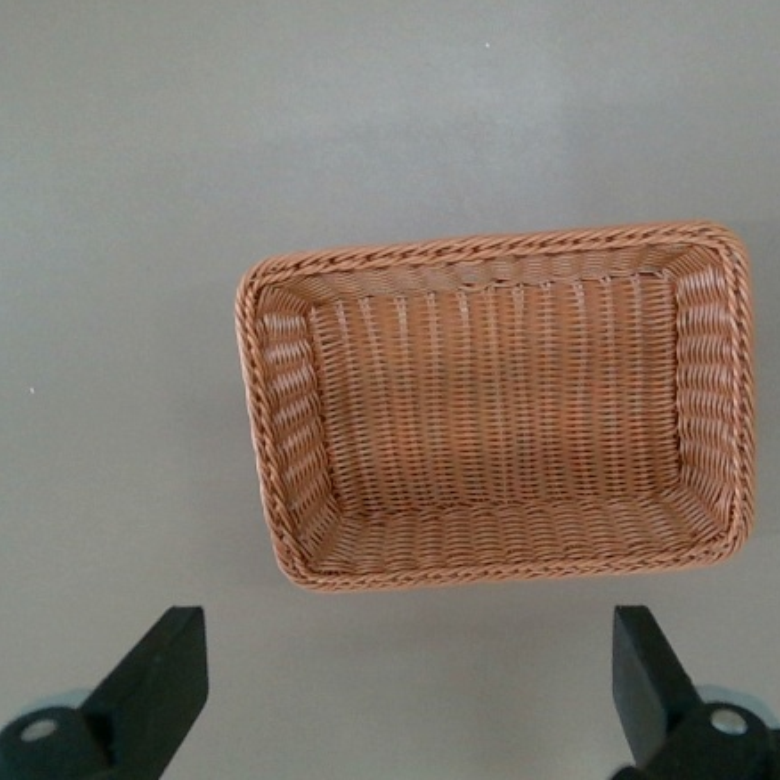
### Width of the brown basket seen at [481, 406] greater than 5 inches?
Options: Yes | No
Yes

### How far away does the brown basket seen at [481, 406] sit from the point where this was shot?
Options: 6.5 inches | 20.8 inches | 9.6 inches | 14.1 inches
20.8 inches

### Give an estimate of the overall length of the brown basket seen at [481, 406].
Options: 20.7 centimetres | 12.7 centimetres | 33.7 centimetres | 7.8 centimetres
33.7 centimetres

